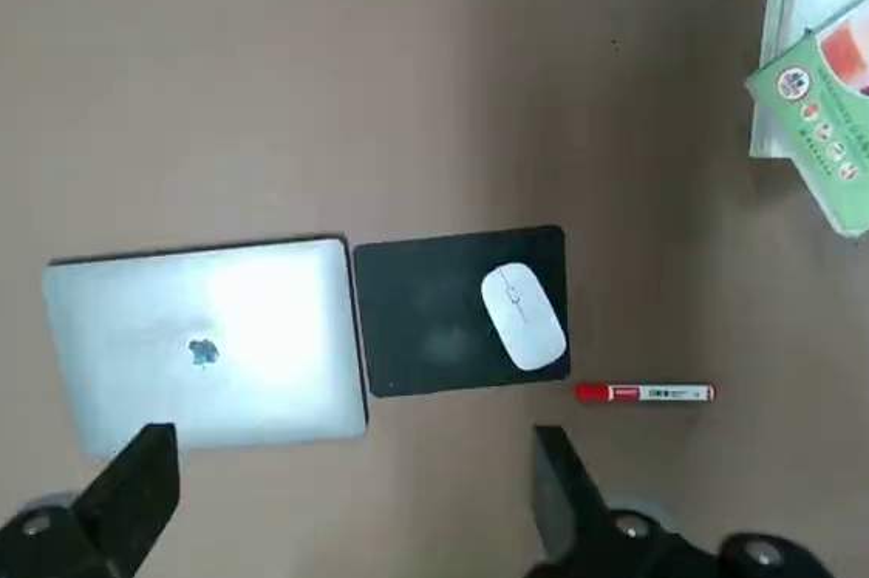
How long is it, the laptop at (228, 345)?
A. 1084 mm B. 711 mm C. 467 mm D. 306 mm
=> D
100 mm wide hole, the laptop at (228, 345) pass or not
A. No B. Yes
=> A
